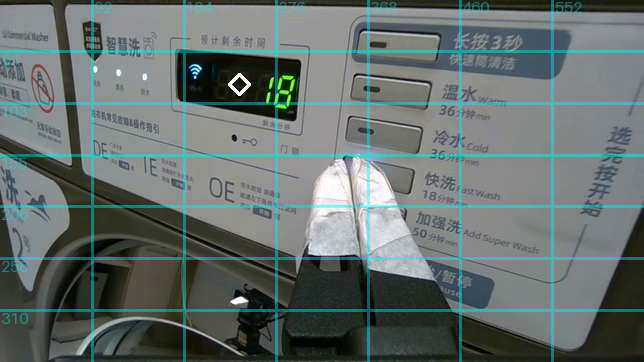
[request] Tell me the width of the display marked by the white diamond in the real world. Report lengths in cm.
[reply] 2.9 centimetres
